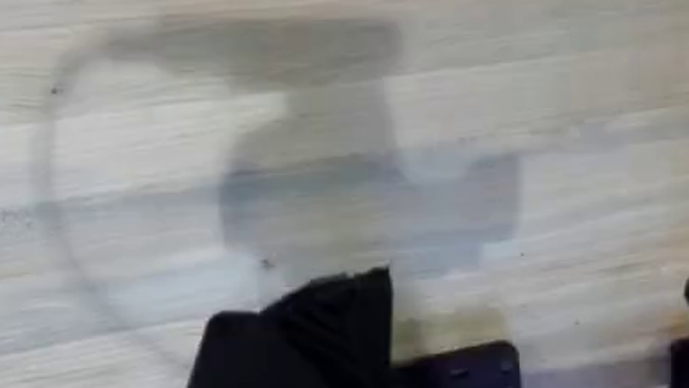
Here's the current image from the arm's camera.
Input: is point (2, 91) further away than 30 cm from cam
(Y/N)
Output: Y
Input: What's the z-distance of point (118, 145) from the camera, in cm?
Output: 41.2 cm from the camera.
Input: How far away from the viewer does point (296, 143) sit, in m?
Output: Estimated at 0.426 m.
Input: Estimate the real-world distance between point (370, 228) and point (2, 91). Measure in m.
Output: Best guess: 0.233 m.
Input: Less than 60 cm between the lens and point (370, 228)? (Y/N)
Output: Y
